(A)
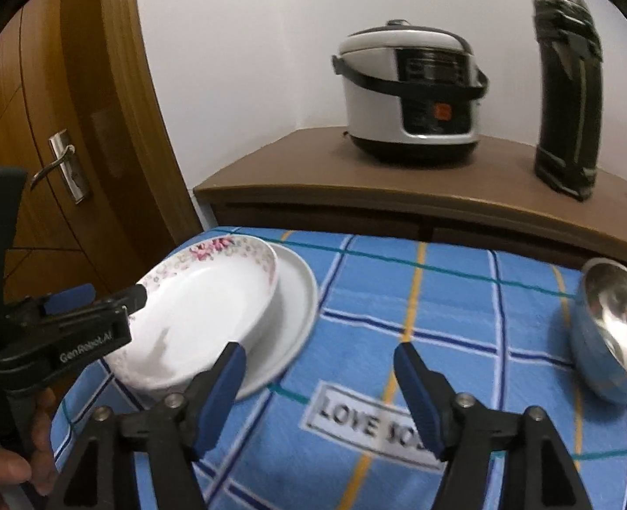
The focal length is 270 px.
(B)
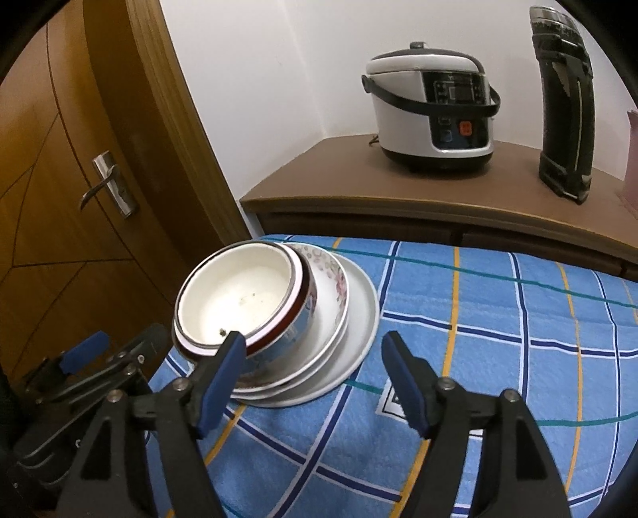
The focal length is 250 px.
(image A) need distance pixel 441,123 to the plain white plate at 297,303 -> 0.278 m
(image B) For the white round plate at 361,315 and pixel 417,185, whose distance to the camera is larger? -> pixel 417,185
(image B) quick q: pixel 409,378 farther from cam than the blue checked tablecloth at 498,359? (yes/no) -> no
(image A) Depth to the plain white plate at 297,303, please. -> 0.232 m
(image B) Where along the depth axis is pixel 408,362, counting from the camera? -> 0.088 m
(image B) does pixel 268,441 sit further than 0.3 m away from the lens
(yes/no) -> no
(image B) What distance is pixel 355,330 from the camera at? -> 0.223 m
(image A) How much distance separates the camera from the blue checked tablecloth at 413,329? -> 0.190 m
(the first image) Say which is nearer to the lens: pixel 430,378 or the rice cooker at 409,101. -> pixel 430,378
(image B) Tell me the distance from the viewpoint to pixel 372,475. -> 0.126 m
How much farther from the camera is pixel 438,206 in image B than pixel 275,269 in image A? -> 0.073 m
